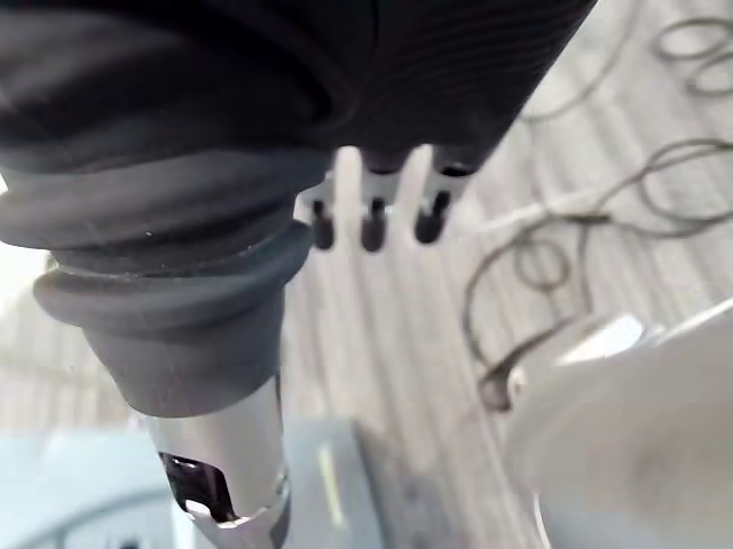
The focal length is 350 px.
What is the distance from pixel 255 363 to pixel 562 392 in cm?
28.4

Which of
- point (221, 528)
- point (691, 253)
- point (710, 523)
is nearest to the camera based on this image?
point (221, 528)

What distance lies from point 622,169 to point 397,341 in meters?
0.48

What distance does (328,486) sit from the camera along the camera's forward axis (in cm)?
44.8

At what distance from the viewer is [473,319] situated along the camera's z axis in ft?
2.06

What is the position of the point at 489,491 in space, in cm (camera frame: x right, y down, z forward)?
(21.3, 32.6, 55.3)

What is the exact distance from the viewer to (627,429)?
174mm

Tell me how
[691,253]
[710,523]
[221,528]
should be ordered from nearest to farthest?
1. [221,528]
2. [710,523]
3. [691,253]

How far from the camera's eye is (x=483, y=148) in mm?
94

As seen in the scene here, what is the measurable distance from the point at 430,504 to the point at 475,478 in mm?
92

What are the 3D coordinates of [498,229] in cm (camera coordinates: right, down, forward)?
(26.5, -11.0, 64.4)

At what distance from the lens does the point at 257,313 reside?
57 mm

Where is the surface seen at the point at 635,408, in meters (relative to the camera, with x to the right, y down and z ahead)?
(0.143, 0.062, 0.177)

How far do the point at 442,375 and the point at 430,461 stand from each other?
0.485 feet

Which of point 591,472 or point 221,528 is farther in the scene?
point 591,472

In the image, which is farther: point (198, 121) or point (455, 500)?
point (455, 500)

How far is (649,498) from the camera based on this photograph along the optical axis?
154 mm

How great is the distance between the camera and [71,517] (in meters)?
0.21

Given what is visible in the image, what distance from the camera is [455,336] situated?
0.63 metres

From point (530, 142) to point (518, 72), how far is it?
702mm

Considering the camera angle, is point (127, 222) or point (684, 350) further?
point (684, 350)

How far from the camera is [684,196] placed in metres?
0.53

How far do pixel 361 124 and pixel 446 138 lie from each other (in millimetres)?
24
